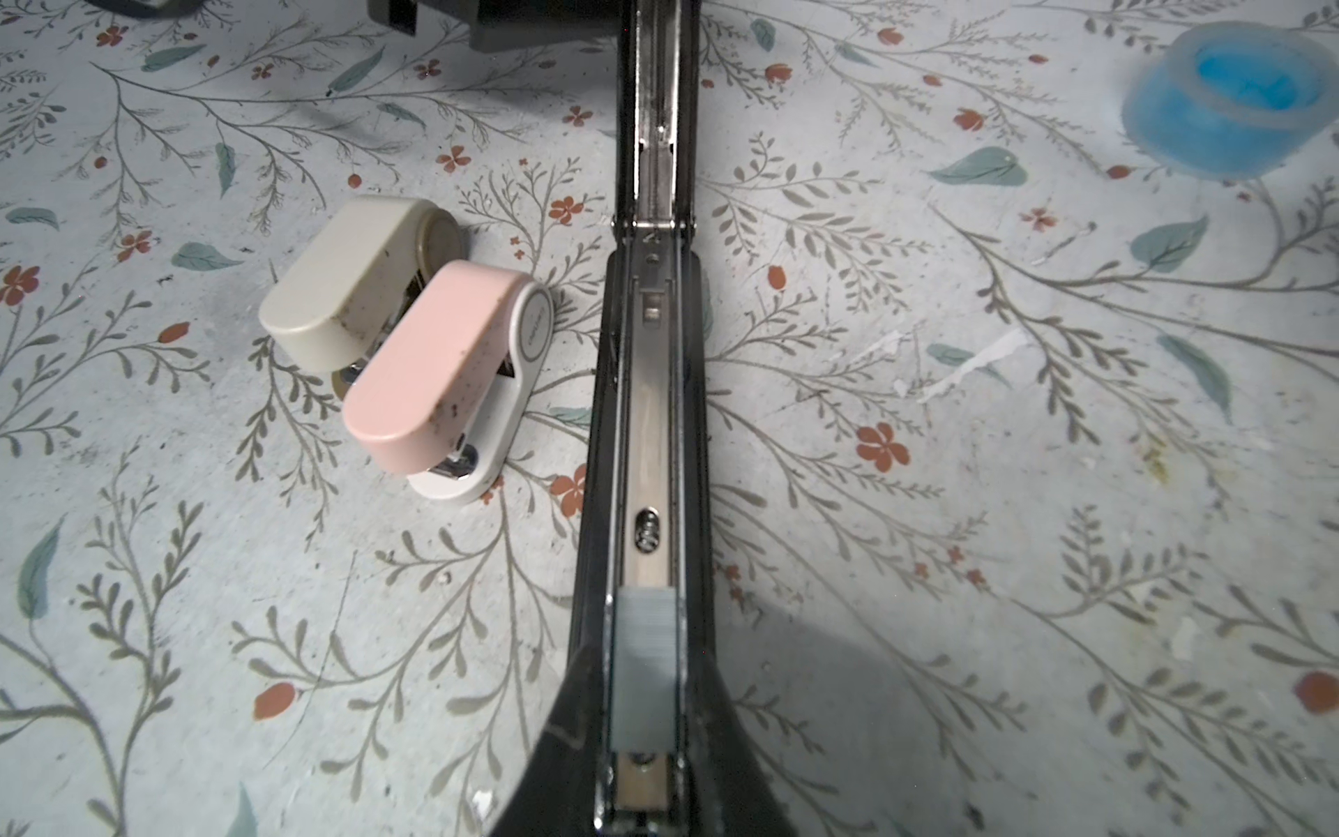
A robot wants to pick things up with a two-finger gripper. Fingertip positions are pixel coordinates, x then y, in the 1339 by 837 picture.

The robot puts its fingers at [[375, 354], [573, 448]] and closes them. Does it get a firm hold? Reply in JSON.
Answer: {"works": true}

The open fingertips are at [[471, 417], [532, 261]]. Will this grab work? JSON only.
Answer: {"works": false, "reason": "finger_hits_object"}

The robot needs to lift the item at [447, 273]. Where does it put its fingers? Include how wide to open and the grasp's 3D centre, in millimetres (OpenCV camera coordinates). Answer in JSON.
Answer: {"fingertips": [[335, 432], [610, 366]], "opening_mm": 82, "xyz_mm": [-50, -2, 138]}

